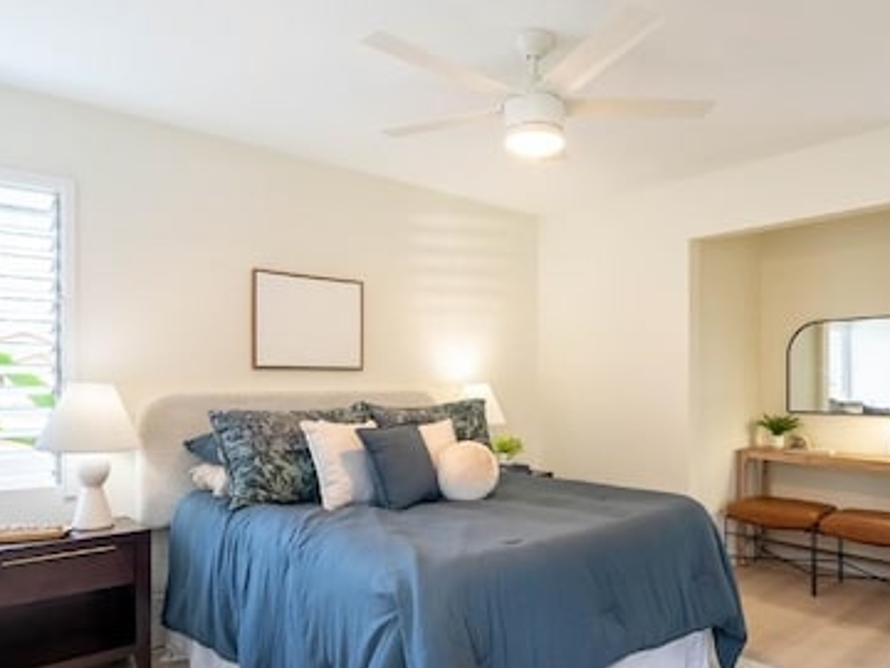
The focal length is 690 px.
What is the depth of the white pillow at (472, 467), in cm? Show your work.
Endpoints: (436, 470), (500, 470)
True size ≈ 28.2 cm
Size in the image = 500 - 436 = 64 px
Depth = focal length × true size / size in the image = 690 × 28.2 / 64 = 304.0 cm
